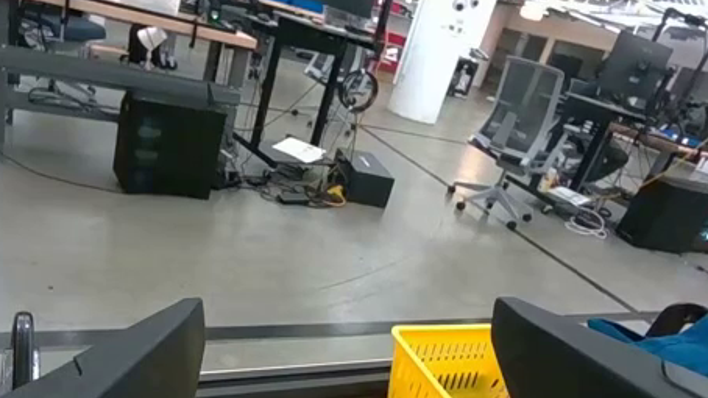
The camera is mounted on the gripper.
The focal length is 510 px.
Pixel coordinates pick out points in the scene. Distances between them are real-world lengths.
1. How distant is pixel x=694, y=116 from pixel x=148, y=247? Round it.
4.5 metres
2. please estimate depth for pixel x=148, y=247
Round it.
1.9 metres
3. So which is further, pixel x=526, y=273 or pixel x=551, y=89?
pixel x=551, y=89
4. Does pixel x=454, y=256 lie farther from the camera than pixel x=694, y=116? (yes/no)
no
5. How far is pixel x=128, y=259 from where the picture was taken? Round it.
1.8 metres
